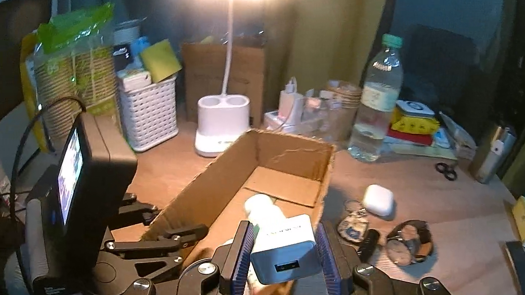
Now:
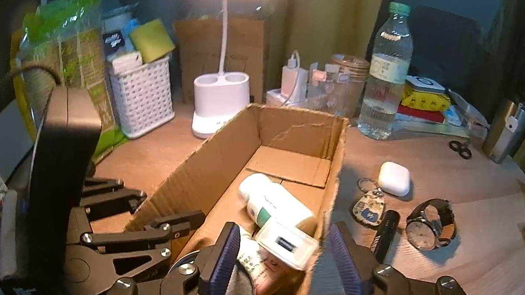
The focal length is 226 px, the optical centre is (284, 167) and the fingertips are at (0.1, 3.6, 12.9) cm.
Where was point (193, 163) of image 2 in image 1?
[200, 182]
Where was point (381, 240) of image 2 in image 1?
[362, 255]
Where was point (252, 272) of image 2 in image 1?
[250, 277]
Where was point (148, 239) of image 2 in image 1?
[162, 248]
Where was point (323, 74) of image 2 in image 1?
[317, 102]
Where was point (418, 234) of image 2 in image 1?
[396, 251]
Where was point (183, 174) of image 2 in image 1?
[190, 192]
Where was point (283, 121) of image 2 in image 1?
[279, 146]
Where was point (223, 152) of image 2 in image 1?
[225, 173]
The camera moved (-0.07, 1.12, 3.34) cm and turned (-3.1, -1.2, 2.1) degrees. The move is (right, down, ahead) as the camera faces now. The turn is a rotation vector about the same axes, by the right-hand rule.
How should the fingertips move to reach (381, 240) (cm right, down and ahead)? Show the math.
In image 1: (362, 255)
Lens distortion: too large to triangulate
Depth by eye: about 19.9 cm
Right of the camera: about 9.5 cm
Down from the camera: about 7.2 cm
From the fingertips = (right, down, depth) - fingertips = (9.5, 7.2, 19.9) - (0.1, 3.6, 12.9) = (9.4, 3.6, 7.0) cm
If I closed now, would that point be between the fingertips? no
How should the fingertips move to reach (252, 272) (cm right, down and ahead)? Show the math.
In image 1: (250, 277)
Lens distortion: too large to triangulate
Depth by eye: about 15.2 cm
Right of the camera: about -2.4 cm
Down from the camera: about 7.8 cm
From the fingertips = (right, down, depth) - fingertips = (-2.4, 7.8, 15.2) - (0.1, 3.6, 12.9) = (-2.5, 4.2, 2.3) cm
If I closed now, would that point be between the fingertips? no
